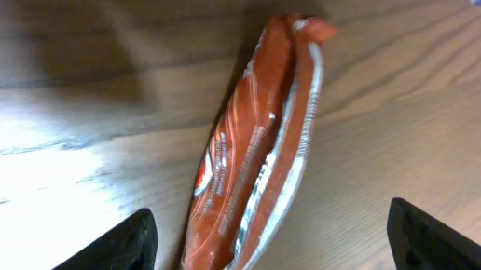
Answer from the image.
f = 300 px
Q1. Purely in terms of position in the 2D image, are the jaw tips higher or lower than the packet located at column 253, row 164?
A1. Lower.

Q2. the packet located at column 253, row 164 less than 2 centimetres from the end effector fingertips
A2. Nope.

